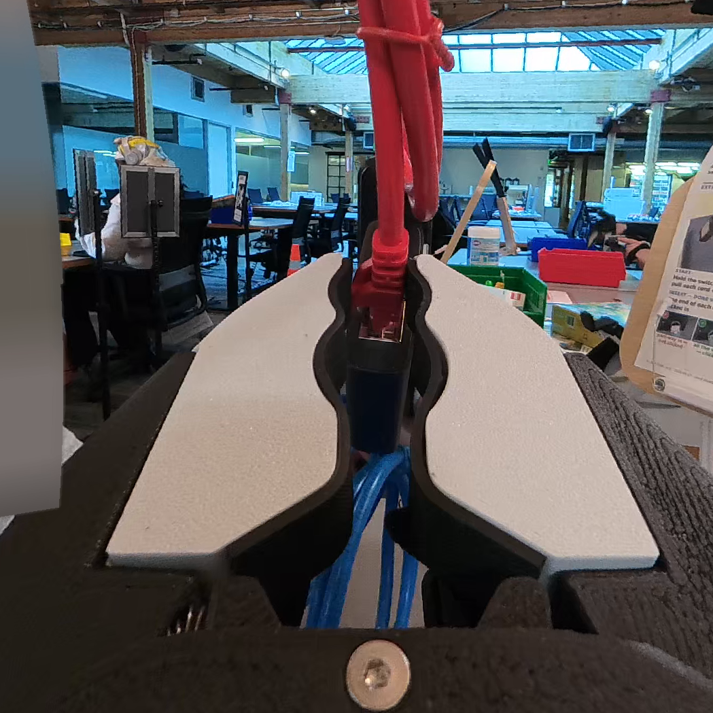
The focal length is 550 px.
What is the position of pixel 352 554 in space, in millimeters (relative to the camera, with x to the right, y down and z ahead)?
(0, 45, 135)

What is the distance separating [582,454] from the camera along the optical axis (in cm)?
7.6

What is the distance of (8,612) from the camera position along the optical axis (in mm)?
64

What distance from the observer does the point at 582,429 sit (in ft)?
0.262

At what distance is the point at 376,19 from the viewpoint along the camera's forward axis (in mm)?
99

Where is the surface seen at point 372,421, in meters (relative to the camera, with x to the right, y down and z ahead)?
(0.005, 0.016, 0.148)

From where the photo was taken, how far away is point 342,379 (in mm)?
109

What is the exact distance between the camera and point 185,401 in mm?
87

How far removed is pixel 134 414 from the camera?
8.5 centimetres

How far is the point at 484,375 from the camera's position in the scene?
90 millimetres

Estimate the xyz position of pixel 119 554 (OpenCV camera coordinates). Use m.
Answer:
(-0.027, 0.022, 0.069)

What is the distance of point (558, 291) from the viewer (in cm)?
161.2
